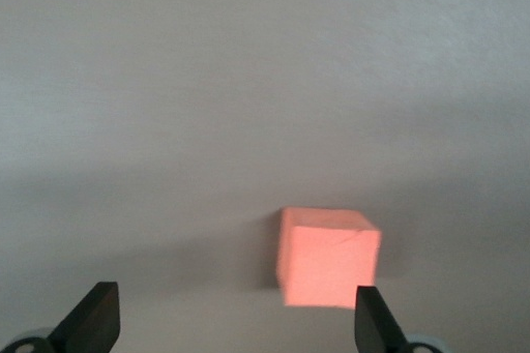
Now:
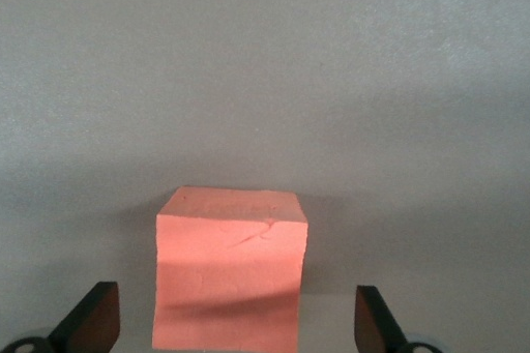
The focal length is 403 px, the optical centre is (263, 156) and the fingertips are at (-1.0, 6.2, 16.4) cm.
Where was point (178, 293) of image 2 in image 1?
[299, 275]
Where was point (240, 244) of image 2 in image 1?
[341, 244]
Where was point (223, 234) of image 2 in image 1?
[328, 237]
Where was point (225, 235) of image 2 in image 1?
[330, 238]
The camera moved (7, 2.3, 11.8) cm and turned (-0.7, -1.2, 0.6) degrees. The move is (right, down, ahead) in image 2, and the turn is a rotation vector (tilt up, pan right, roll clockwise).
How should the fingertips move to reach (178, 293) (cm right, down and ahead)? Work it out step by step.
In image 1: (299, 275)
Lens distortion: small
With the camera's turn undone = (299, 275) rotated by (0.7, 1.2, -0.6) degrees = (309, 269)
Parallax in x = 309 - 178 = 131 px
Pixels from centre = 309 - 263 = 46 px
Depth = (focal length * move right - pixels from centre * move ahead) / parallax = (403 * 7 - 46 * 11.8) / 131 = (2821 - 542.8) / 131 = 2278.2 / 131 = 17.4 cm
Right of the camera = (x - centre x) * depth / focal length = (178 - 263) * 17.4 / 403 = -3.7 cm
Down from the camera = (y - centre y) * depth / focal length = (293 - 156) * 17.4 / 403 = 5.9 cm
Offset = (right, down, depth) - fingertips = (-3.7, 5.9, 17.4) - (-1.0, 6.2, 16.4) = (-2.7, -0.3, 1.0) cm
If I closed now, would that point be between the fingertips? maybe
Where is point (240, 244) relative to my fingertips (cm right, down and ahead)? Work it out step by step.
In image 1: (341, 244)
Lens distortion: small
With the camera's turn undone = (341, 244) rotated by (0.7, 1.2, -0.6) degrees = (350, 238)
Parallax in x = 350 - 240 = 110 px
Pixels from centre = 350 - 263 = 87 px
Depth = (focal length * move right - pixels from centre * move ahead) / parallax = (403 * 7 - 87 * 11.8) / 110 = (2821 - 1026.6) / 110 = 1794.4 / 110 = 16.3 cm
Right of the camera = (x - centre x) * depth / focal length = (240 - 263) * 16.3 / 403 = -0.9 cm
Down from the camera = (y - centre y) * depth / focal length = (244 - 156) * 16.3 / 403 = 3.6 cm
Offset = (right, down, depth) - fingertips = (-0.9, 3.6, 16.3) - (-1.0, 6.2, 16.4) = (0.1, -2.6, -0.1) cm
If I closed now, would that point be between the fingertips? no
